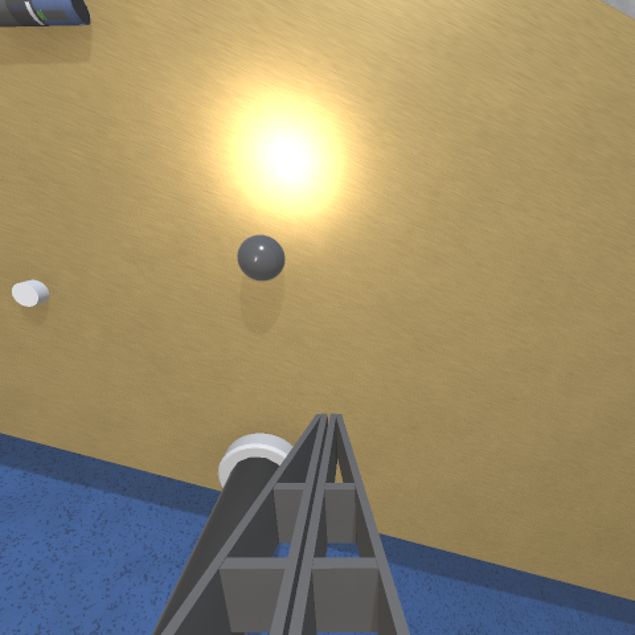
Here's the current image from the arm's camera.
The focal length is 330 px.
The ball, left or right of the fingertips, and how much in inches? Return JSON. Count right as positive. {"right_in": -3.0}
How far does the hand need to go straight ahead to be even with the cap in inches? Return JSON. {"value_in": 8.8}
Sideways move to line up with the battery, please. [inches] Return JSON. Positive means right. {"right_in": -8.8}
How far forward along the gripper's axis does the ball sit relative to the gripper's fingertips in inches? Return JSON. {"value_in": 7.9}
